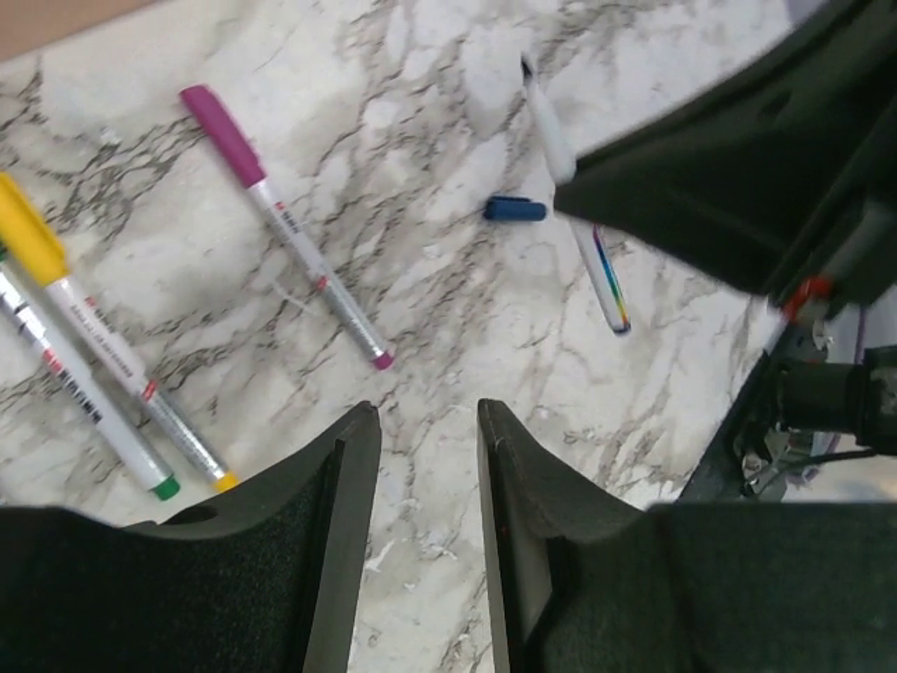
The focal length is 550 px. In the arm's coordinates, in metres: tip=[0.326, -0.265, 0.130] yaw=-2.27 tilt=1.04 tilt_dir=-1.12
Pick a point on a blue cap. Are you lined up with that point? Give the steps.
Blue cap: at (502, 209)
Spot straight below the gripper: (287, 393)
Gap right in the image ≈ 0.115 m
Gap up in the image ≈ 0.097 m
Image right, in the arm's axes = (cos(yaw), sin(yaw)) = (cos(-2.27), sin(-2.27)) = (-0.644, -0.765)
Image up, in the arm's axes = (-sin(yaw), cos(yaw)) = (0.765, -0.644)
Move = gap right * image right + gap up * image up = 0.115 * (-0.644, -0.765) + 0.097 * (0.765, -0.644) = (0.000, -0.150) m
Target = tip + move = (0.326, -0.265) + (0.000, -0.150) = (0.326, -0.415) m
Distance to move = sqrt(0.000^2 + (-0.150)^2) = 0.150 m
Lined up (within 0.02 m)? 0.150 >= 0.02, so no
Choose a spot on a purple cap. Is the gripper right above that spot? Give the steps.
Purple cap: at (201, 101)
Spot straight below the gripper: (287, 393)
Gap right in the image ≈ -0.039 m
Gap up in the image ≈ 0.115 m
Image right, in the arm's axes = (cos(yaw), sin(yaw)) = (cos(-2.27), sin(-2.27)) = (-0.644, -0.765)
Image up, in the arm's axes = (-sin(yaw), cos(yaw)) = (0.765, -0.644)
Move = gap right * image right + gap up * image up = -0.039 * (-0.644, -0.765) + 0.115 * (0.765, -0.644) = (0.113, -0.044) m
Target = tip + move = (0.326, -0.265) + (0.113, -0.044) = (0.439, -0.309) m
Distance to move = sqrt(0.113^2 + (-0.044)^2) = 0.121 m
Lined up (within 0.02 m)? 0.121 >= 0.02, so no
